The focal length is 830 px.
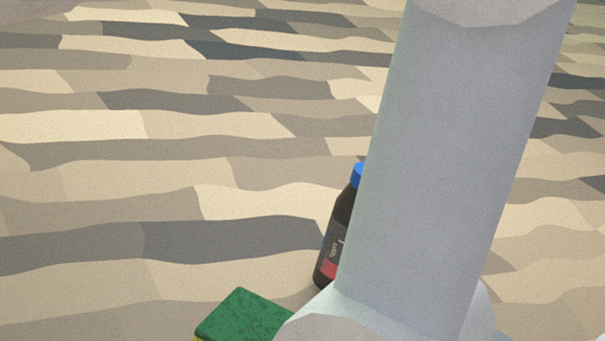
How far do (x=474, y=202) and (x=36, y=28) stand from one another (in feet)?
2.895

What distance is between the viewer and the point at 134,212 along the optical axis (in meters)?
0.750

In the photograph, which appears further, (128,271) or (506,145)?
(128,271)

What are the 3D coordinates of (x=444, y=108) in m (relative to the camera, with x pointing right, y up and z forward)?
(0.048, 0.021, 0.280)

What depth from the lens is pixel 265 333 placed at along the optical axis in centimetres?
60.3

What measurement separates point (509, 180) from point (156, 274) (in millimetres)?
433

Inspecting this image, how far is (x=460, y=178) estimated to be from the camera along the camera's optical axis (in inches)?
11.38

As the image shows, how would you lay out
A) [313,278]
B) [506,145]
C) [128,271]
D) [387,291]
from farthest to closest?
[313,278]
[128,271]
[387,291]
[506,145]

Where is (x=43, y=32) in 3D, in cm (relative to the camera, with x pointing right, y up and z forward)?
(-32.9, 17.6, 105.1)

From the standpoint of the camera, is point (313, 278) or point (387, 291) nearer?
point (387, 291)

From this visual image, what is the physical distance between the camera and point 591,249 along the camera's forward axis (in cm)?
90.3

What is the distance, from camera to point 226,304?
621mm

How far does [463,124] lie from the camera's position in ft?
0.921

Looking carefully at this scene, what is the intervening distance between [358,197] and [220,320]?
0.308 metres

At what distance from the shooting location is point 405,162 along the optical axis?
0.294 meters

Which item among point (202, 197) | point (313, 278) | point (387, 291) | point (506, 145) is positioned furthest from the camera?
point (202, 197)

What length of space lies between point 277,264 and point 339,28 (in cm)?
70.6

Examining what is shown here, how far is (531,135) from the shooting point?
115.5 cm

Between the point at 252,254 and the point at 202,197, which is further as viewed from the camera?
the point at 202,197

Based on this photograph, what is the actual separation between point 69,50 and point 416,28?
2.675ft

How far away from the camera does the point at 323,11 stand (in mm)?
1419

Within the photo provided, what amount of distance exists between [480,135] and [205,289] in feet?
1.424

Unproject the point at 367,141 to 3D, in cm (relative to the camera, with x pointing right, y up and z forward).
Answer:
(7.9, 3.5, 100.4)
